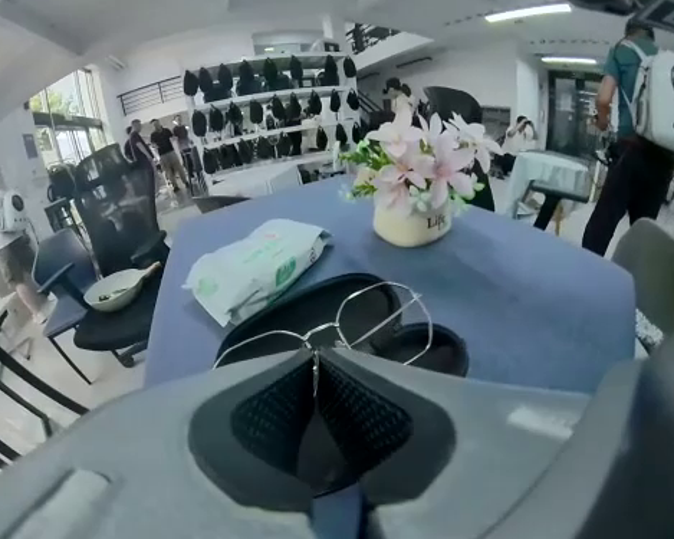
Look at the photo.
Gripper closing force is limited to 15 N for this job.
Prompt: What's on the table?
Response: Glasses, a black case, a white and green soft pack, a pot of flowers

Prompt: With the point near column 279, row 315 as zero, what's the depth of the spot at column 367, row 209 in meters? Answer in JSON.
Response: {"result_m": 0.240}

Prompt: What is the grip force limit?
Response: The closing force is limited to 15 N.

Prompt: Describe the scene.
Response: A gripper faces a blue-covered table in a bright indoor room, with wire-framed glasses and a black case near its jaws. A white and green soft pack and a pot of pink flowers sit further back on the table. Chairs, several people and white shelves holding rows of dark items are in the background.

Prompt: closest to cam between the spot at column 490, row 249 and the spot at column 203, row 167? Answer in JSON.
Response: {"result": "spot at column 490, row 249"}

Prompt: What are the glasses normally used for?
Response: They are worn over the eyes, usually to help someone see more clearly.

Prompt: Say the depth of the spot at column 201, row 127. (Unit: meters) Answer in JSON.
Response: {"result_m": 1.654}

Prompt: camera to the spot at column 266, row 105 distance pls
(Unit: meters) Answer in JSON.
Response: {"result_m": 1.958}

